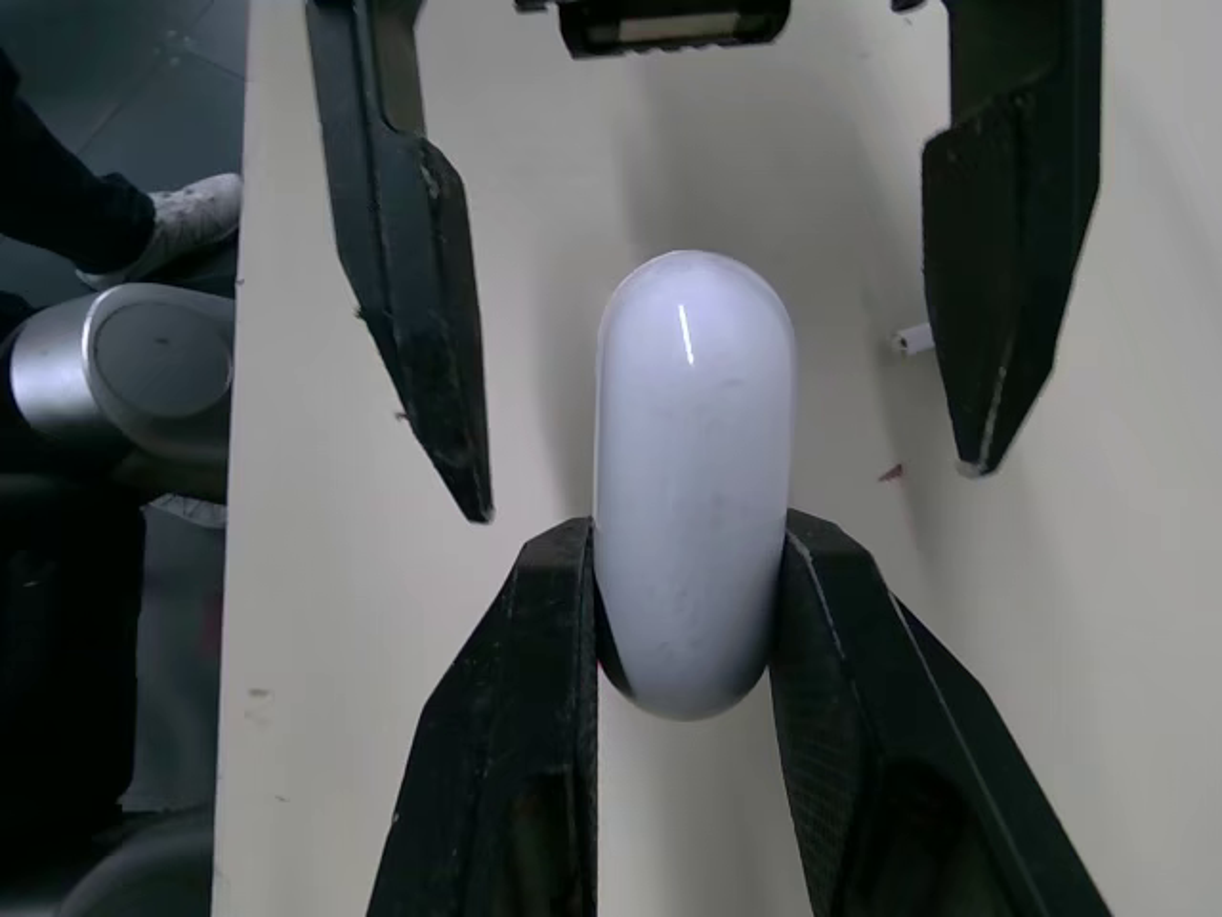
* **longest extent of the white earbud case at <694, 480> (mm):** 51
* **width of the white earbud case at <694, 480> in scene (mm):** 20
